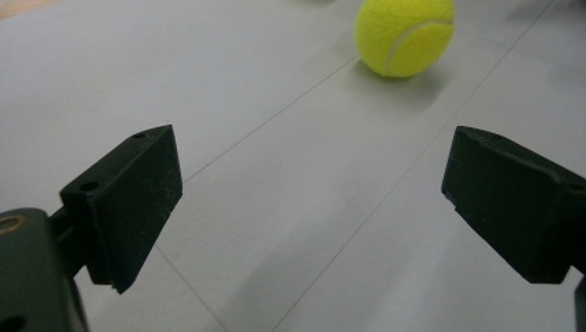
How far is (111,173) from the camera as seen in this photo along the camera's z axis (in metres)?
0.067

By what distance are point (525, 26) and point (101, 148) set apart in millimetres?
371

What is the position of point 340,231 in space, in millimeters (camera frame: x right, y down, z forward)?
(24, 33, 152)

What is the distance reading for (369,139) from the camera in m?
0.192

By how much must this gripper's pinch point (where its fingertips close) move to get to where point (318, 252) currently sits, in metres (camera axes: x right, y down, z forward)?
(0.008, 0.046, 0.037)

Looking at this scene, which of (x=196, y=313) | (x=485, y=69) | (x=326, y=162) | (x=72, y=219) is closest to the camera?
(x=72, y=219)

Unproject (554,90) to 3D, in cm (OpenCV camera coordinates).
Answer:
(19.5, -5.6, 22.1)

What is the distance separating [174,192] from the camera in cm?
9.2

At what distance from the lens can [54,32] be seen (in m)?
0.276

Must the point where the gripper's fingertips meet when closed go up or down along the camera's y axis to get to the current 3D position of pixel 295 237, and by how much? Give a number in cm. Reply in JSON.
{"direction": "down", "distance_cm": 4.0}

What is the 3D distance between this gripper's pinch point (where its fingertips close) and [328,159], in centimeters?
7.6

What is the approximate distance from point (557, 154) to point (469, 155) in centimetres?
15.1

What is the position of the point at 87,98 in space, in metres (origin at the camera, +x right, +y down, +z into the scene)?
(-0.149, -0.049, 0.217)

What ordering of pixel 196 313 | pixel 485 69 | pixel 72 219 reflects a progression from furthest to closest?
pixel 485 69
pixel 196 313
pixel 72 219

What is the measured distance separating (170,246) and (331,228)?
0.080 m

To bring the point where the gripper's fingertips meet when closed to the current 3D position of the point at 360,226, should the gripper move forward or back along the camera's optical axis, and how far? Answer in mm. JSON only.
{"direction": "forward", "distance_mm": 46}

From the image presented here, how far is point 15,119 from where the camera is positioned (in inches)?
7.98

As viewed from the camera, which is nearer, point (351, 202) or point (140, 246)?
point (140, 246)

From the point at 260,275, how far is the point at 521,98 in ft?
0.725

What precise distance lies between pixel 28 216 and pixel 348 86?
0.203 meters

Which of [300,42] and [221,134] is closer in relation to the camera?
[221,134]

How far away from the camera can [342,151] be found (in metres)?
0.185

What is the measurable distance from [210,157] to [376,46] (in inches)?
5.16

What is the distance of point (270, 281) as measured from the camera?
0.137 meters

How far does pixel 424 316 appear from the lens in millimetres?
128

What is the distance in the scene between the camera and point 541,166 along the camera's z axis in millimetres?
66

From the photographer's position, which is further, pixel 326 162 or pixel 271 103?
pixel 271 103
